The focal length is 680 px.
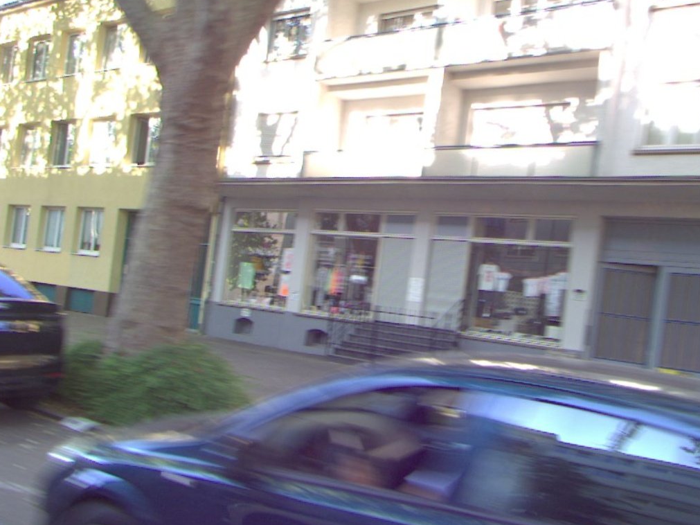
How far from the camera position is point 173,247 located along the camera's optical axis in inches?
319

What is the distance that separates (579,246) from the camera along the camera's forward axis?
15.5 metres

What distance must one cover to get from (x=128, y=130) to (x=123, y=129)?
26 centimetres

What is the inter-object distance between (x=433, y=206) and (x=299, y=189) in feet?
13.0

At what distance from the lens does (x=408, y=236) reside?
60.5 ft

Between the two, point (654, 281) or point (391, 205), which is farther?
point (391, 205)

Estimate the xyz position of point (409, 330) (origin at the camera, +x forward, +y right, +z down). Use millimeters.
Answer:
(17688, 1577, 1718)

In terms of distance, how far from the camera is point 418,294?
1793 centimetres

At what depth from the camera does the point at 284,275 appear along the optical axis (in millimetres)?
21202

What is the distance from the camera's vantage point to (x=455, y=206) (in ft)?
57.8

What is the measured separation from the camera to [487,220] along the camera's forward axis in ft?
65.3

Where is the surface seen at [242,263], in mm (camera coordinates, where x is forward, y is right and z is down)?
(22907, -3498, 55)

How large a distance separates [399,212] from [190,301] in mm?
10938

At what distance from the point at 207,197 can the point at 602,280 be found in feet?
34.0

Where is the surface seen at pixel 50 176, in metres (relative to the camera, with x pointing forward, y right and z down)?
(29.27, -12.18, -3.32)

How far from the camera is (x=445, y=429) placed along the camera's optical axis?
3884mm

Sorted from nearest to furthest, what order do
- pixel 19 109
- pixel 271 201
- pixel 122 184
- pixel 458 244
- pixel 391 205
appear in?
pixel 458 244
pixel 391 205
pixel 271 201
pixel 122 184
pixel 19 109

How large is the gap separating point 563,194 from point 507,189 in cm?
126

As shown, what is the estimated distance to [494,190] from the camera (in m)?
15.9

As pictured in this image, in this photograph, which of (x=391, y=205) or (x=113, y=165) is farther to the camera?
(x=113, y=165)

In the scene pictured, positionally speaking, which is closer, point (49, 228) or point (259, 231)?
point (259, 231)

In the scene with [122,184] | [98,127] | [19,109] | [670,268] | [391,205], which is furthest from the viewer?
[19,109]

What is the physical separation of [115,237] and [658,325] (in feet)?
64.0
